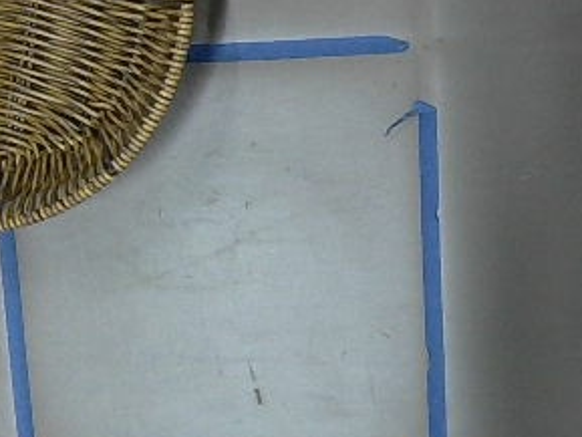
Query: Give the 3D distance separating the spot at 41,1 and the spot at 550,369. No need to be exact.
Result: 337 millimeters
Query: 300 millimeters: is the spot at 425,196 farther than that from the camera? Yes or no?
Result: yes
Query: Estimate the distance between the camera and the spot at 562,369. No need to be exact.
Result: 506 millimeters
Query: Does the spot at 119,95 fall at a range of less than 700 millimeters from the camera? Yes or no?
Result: yes
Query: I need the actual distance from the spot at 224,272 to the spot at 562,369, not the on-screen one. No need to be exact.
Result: 194 millimeters
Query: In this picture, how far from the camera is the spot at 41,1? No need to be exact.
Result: 509 millimeters
